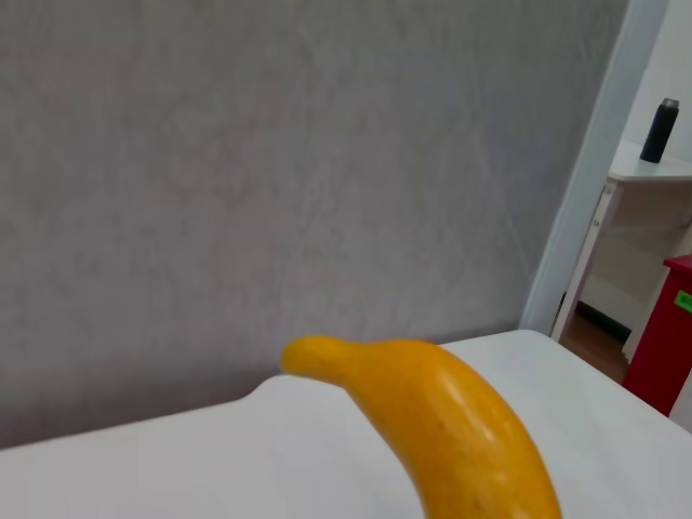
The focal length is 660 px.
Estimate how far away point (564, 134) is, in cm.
74.7
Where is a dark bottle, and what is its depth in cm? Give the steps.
Location: (659, 130)
Edges: (649, 161), (671, 99)
Apparent size = sqrt((671 - 649)^2 + (161 - 99)^2) = 66 px
Actual size ≈ 20.3 cm
Depth = focal length * actual size / apparent size = 660 * 20.3 / 66 = 203.0 cm
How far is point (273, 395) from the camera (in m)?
0.630
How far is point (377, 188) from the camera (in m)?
0.634
